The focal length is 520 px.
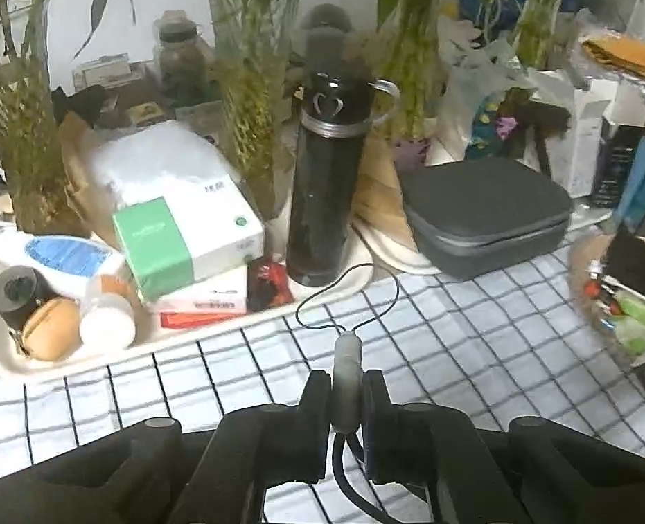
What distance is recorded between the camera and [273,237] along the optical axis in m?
0.559

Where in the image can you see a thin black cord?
(344, 288)

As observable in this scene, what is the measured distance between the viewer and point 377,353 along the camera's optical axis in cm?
50.9

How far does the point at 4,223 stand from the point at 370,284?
0.448m

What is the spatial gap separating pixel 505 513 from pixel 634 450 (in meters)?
0.496

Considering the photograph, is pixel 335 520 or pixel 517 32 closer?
pixel 335 520

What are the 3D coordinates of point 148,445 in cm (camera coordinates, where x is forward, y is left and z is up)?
(8.5, 3.2, -3.3)

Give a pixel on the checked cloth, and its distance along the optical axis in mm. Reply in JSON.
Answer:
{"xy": [490, 329], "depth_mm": 538}

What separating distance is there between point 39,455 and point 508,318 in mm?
502

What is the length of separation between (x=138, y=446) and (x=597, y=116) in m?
0.727

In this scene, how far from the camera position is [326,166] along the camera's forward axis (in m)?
0.466

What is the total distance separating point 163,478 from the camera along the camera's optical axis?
3.09 inches

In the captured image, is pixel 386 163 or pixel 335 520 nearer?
pixel 335 520

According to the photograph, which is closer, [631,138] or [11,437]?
[11,437]

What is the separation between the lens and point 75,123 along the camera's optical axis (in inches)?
22.07

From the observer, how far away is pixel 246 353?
0.493 metres

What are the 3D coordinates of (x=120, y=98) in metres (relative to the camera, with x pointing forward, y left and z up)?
(0.792, 0.344, 0.275)

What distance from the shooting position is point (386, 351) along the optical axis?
0.512 metres

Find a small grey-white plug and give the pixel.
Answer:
(346, 378)

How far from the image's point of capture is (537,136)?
686 millimetres
